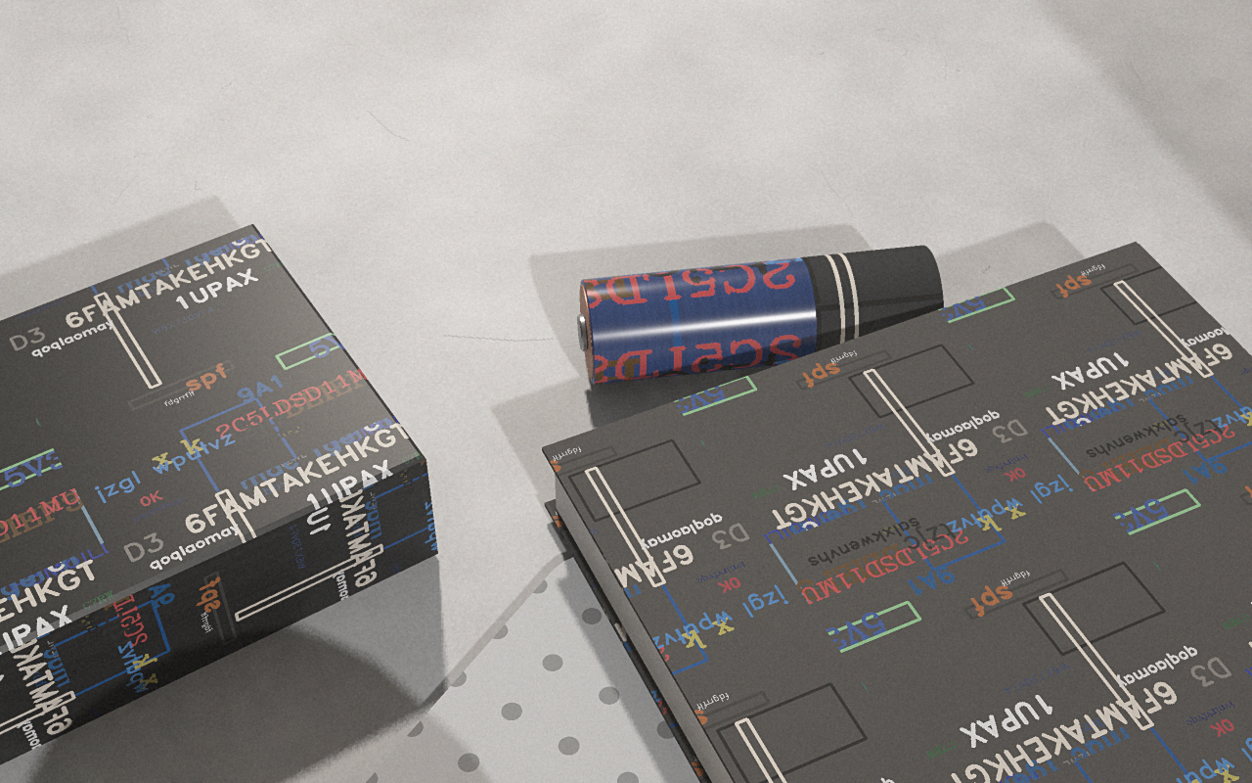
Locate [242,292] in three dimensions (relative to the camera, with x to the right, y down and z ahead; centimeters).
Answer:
(-7.2, -1.9, 31.8)

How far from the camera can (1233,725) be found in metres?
0.27

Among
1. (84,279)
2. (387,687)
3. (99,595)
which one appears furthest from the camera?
(84,279)

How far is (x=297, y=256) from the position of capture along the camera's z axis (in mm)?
366

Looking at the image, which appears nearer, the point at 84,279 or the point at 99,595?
the point at 99,595

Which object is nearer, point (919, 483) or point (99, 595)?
point (99, 595)

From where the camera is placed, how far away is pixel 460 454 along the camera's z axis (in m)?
0.33

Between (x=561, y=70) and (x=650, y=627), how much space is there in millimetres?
179

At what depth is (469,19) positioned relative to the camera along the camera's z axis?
0.43m

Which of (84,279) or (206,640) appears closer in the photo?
(206,640)

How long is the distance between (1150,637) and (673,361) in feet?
0.34

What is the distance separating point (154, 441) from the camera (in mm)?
292

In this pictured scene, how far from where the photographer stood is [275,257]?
12.76 inches

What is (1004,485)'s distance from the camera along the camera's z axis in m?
0.30

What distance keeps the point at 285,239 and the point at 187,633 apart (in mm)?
112

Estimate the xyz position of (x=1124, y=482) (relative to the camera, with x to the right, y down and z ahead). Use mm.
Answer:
(88, 16, 299)

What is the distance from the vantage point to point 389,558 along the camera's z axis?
303 millimetres

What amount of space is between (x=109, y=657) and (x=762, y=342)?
0.440 feet

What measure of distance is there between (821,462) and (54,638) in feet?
0.43

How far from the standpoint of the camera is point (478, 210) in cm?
37.6

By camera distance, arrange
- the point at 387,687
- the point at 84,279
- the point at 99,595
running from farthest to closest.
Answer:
the point at 84,279, the point at 387,687, the point at 99,595

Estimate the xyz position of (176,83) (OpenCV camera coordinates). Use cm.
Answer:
(-10.8, -7.4, 40.7)

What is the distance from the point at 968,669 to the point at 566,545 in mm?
78
